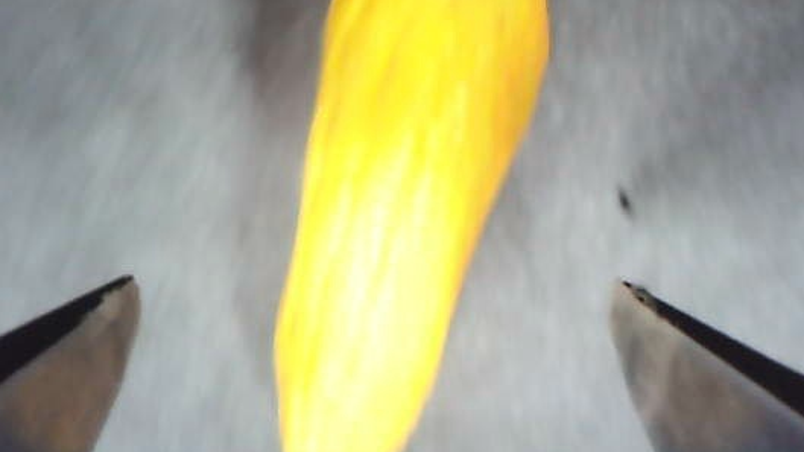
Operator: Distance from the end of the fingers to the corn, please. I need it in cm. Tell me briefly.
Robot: Estimated at 2.2 centimetres.
